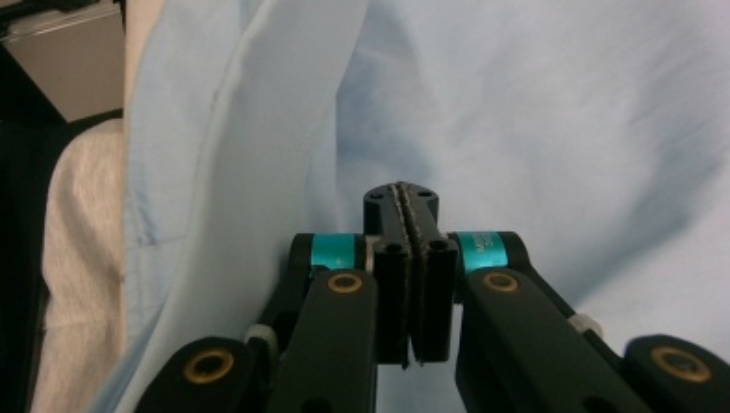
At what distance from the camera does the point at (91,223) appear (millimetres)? 259 millimetres.
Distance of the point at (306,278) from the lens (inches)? 3.2 inches.
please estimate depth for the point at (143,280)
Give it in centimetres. 16.3 centimetres.
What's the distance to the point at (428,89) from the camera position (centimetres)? 17.7 centimetres.
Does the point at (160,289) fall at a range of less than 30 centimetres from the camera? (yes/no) Yes.
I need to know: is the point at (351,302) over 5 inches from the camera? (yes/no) No.
